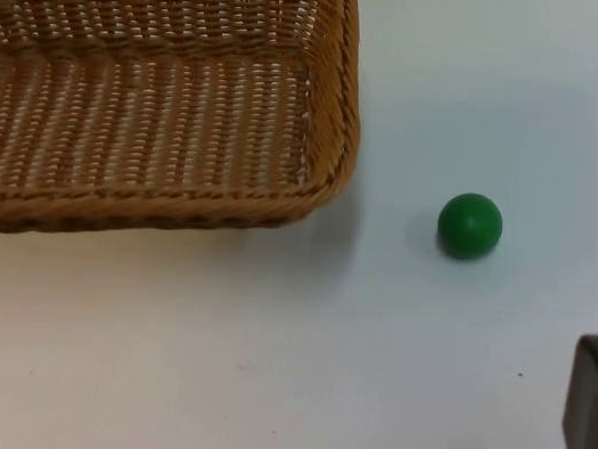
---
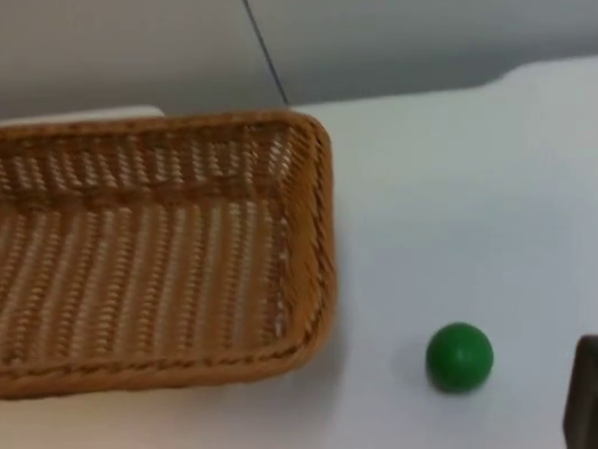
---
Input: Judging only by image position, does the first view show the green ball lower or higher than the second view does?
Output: Higher.
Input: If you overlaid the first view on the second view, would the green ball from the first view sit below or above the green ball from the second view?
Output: Above.
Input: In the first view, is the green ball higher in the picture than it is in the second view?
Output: Yes.
